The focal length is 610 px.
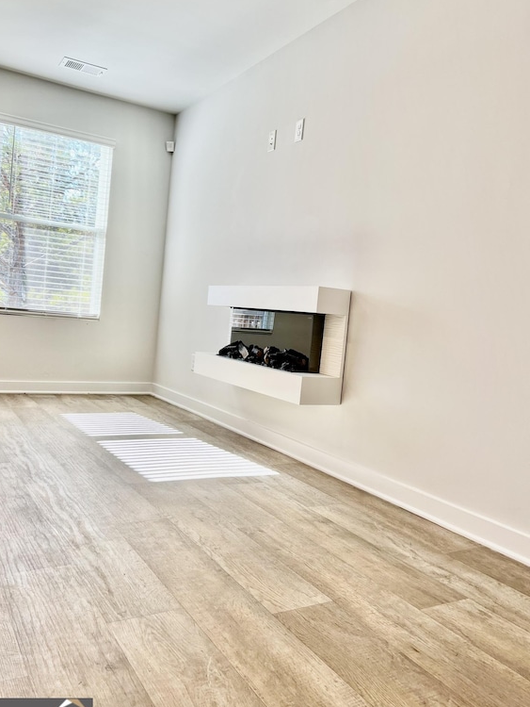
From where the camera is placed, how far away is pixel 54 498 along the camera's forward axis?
2493mm

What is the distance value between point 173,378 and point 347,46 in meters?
2.99

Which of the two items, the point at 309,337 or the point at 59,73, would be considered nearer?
the point at 309,337

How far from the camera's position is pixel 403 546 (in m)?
2.29

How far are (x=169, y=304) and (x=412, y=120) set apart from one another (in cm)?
307

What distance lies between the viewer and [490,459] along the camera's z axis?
2.39 m

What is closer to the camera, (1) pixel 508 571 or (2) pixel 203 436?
(1) pixel 508 571

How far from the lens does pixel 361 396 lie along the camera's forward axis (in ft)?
10.2

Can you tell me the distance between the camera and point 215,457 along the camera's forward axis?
3415 millimetres

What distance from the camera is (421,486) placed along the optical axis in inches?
107

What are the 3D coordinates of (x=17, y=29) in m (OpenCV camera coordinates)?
(-1.66, -2.16, 4.05)

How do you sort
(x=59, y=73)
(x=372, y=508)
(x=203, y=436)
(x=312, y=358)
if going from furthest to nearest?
(x=59, y=73) > (x=203, y=436) > (x=312, y=358) > (x=372, y=508)

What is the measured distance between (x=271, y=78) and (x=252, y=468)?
2.57 metres

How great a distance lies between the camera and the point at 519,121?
2.32 metres

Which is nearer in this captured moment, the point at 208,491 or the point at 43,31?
the point at 208,491

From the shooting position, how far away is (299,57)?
3741 mm

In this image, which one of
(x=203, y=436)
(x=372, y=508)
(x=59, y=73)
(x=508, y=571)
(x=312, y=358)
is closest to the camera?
(x=508, y=571)

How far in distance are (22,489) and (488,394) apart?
1938mm

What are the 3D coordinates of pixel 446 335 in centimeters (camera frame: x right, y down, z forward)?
(78, -8, 262)

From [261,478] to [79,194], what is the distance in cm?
329

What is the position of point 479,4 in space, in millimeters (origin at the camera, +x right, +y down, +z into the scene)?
(905, -1470, 2522)

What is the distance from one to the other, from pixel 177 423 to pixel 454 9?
9.80 feet

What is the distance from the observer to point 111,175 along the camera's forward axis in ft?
17.5
